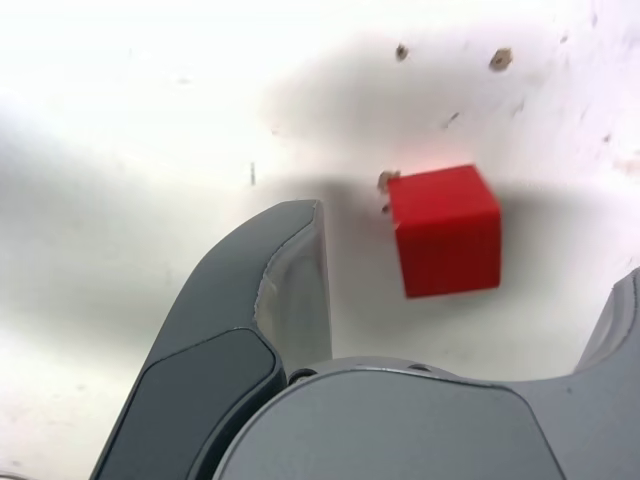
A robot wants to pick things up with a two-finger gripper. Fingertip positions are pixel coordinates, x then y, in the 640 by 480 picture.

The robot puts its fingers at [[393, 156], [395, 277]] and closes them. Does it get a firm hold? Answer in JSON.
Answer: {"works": true}

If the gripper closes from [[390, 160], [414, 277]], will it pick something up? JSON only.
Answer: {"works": true}

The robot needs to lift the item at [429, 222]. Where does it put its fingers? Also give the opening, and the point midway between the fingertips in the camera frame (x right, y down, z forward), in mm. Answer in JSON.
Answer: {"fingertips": [[368, 229], [508, 207]], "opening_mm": 63, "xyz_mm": [55, -10, 179]}

